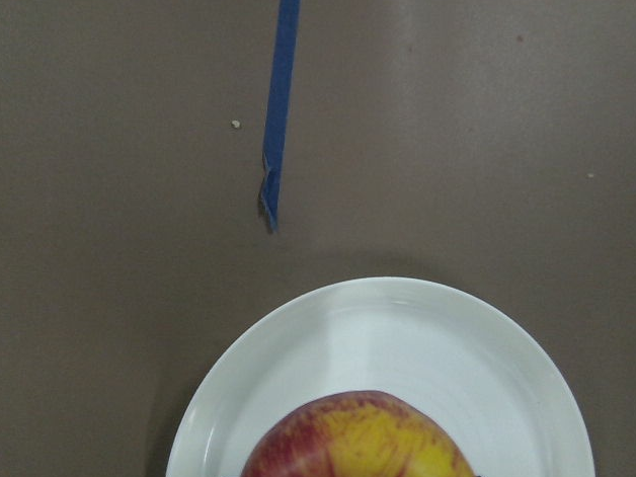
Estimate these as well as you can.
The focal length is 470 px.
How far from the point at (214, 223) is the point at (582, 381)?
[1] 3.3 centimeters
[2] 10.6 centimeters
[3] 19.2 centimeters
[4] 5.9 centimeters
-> [3]
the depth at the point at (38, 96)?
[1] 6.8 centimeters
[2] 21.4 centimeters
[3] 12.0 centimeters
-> [2]
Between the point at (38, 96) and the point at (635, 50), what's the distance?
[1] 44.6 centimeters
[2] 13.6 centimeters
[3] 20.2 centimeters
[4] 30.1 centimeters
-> [4]
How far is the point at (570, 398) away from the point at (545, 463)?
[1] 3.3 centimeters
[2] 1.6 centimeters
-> [1]
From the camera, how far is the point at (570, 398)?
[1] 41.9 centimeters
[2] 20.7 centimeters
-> [2]
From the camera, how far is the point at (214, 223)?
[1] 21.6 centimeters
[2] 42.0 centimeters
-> [1]
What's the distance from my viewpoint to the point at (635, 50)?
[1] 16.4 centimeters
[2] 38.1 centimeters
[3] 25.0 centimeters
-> [3]
